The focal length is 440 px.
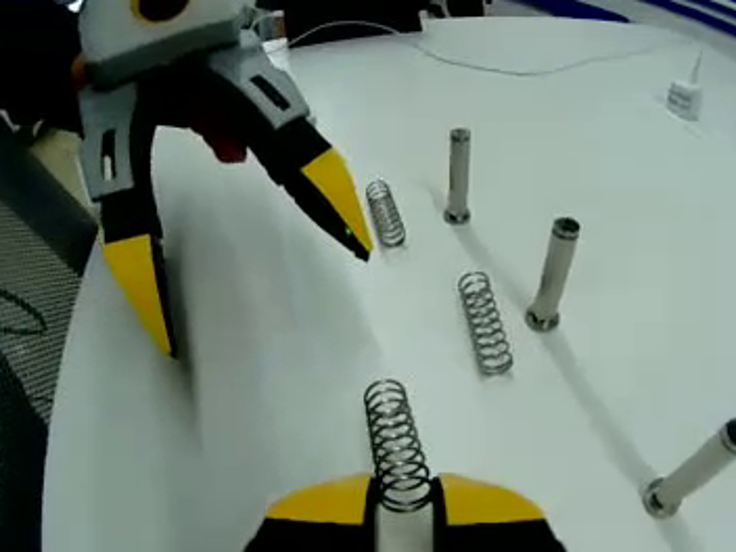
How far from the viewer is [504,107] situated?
391 mm

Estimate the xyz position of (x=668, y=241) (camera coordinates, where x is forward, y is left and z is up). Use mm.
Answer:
(234, -190, 22)

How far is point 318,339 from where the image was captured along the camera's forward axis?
207mm

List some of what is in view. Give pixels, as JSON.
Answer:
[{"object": "held spring", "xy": [400, 448]}]

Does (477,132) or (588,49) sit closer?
(477,132)

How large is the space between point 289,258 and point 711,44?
8.198 feet

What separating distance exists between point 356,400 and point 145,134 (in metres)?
0.155

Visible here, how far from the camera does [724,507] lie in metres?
0.116

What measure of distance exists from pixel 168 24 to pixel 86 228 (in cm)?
20.8

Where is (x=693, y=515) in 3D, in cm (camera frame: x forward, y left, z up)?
(11.8, -12.4, -9.6)

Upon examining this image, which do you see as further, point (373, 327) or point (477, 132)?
point (477, 132)

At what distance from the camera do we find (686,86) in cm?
35.0

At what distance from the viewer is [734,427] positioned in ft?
0.296

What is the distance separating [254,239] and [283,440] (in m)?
0.138

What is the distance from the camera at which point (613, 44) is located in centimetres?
61.5

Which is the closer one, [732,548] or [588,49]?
[732,548]

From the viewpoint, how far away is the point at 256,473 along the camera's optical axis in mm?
159

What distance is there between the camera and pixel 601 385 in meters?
0.171
